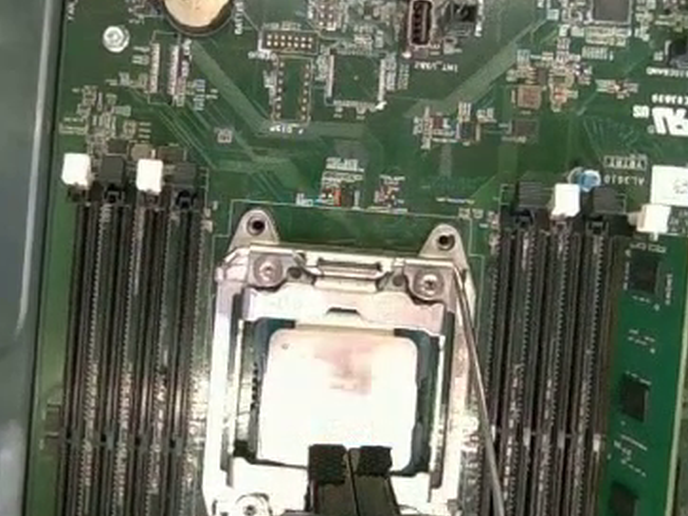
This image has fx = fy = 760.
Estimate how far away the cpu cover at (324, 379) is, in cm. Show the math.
Actual size ≈ 7.4 cm
Edge pixels: (213, 372), (467, 388)
Apparent size = √((467 − 213)² + (388 − 372)²) = 255 px
Distance = focal length × actual size ÷ apparent size = 760 × 7.4 ÷ 255 = 22.1 cm
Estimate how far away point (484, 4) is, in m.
0.22
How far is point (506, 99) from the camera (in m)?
0.22
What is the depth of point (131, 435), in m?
0.22
